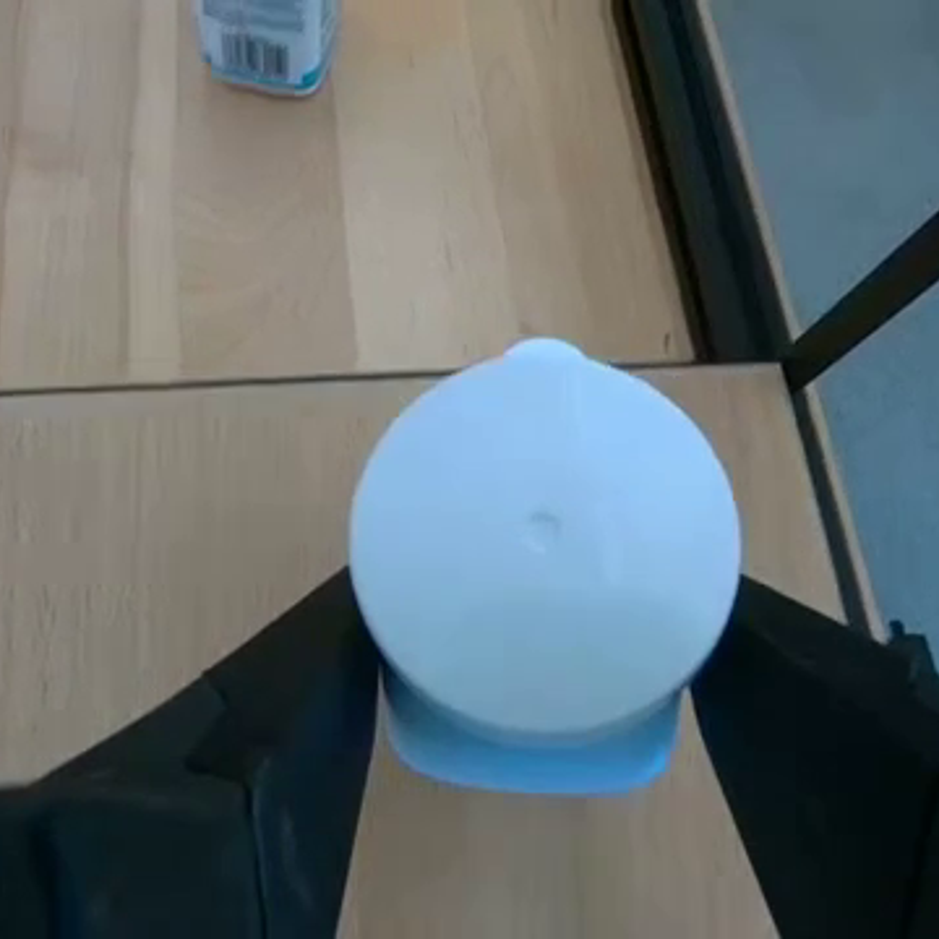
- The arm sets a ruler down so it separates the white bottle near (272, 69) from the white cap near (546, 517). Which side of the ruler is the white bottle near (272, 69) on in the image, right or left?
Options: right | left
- left
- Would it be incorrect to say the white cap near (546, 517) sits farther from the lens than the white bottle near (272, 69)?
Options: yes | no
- yes
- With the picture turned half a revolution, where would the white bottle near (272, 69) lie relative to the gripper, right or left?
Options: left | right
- right
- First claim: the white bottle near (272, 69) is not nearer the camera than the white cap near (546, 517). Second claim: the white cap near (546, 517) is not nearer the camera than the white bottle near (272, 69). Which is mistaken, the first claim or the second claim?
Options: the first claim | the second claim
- the second claim
